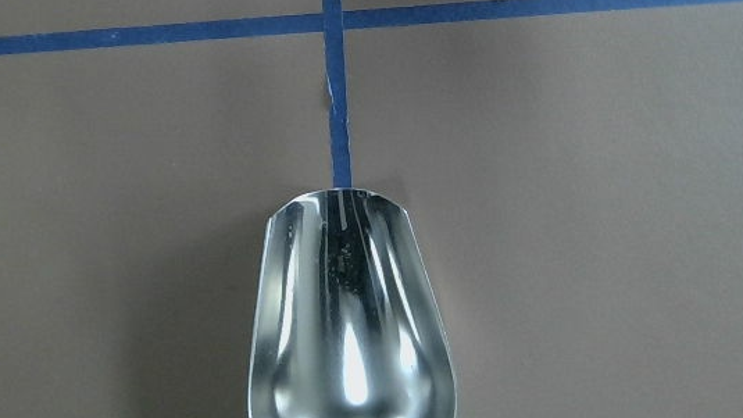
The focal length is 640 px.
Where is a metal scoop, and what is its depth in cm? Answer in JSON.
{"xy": [352, 383], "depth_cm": 31.1}
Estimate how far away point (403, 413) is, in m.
0.31
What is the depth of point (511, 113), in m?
0.34
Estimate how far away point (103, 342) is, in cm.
34.5
